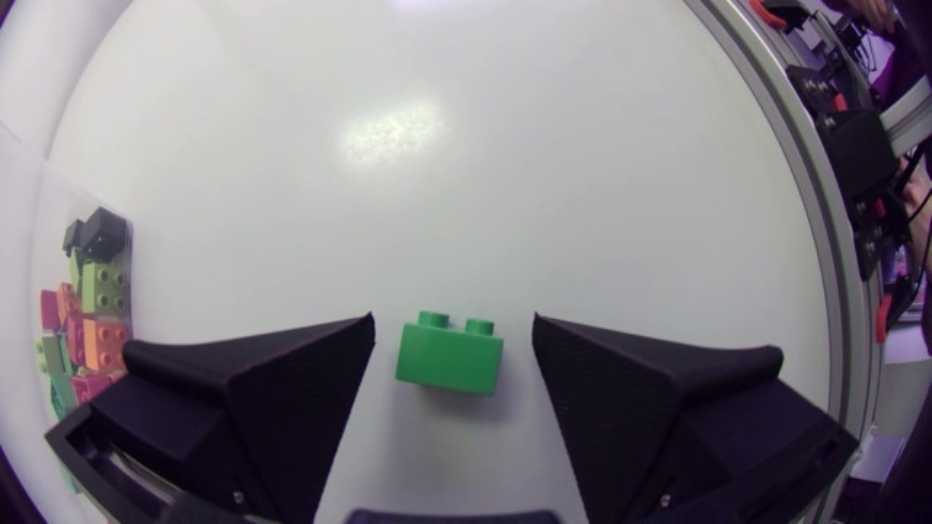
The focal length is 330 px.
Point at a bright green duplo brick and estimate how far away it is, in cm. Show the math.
Location: (447, 358)
Endpoints: (400, 343), (499, 360)
Size in the image = sqrt((499 - 400)**2 + (360 - 343)**2) = 100 px
Physical size ~ 3.2 cm
Depth = focal length * physical size / size in the image = 330 * 3.2 / 100 = 10.6 cm
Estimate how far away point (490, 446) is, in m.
0.117
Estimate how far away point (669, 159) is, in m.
0.143
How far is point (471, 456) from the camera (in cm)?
11.7
